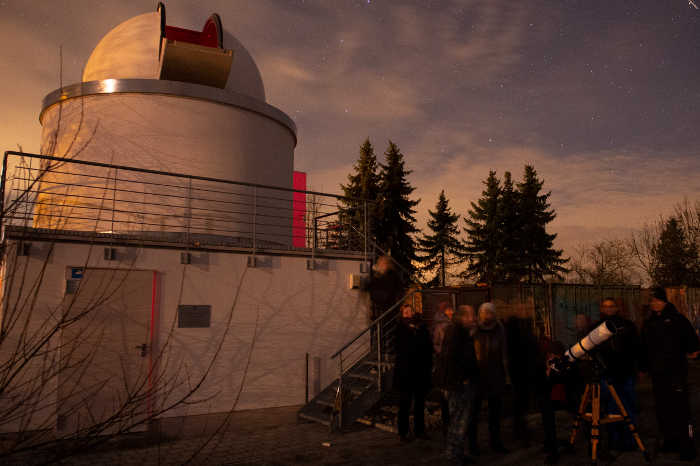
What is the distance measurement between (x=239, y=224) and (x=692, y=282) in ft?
97.2

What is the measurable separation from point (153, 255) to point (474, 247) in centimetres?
2850

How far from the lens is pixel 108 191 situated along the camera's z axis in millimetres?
10203

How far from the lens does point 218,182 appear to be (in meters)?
10.9

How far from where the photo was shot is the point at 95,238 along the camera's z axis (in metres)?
8.33

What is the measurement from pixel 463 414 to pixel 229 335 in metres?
4.86

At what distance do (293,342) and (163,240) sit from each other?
295 centimetres

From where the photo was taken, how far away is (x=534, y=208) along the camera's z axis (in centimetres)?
3396

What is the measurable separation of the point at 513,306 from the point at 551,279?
23796 millimetres

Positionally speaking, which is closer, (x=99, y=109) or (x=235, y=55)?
(x=99, y=109)

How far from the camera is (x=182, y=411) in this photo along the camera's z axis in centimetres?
897

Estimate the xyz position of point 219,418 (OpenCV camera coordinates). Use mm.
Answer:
(-2163, 3099, 8889)

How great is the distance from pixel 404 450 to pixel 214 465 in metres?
2.32

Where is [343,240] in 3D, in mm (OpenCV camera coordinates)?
(-175, 233, 16502)

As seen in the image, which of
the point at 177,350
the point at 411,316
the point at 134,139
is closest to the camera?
the point at 411,316

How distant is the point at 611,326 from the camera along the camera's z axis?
556cm

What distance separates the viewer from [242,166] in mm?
11723

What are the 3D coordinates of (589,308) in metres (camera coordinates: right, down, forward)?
(6.26, 1.97, 13.43)

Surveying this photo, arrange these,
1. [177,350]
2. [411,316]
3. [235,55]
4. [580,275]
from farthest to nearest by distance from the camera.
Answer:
[580,275] → [235,55] → [177,350] → [411,316]

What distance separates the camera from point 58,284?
8.28 metres

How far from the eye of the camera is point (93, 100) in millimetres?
11257

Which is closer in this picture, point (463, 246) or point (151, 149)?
point (151, 149)
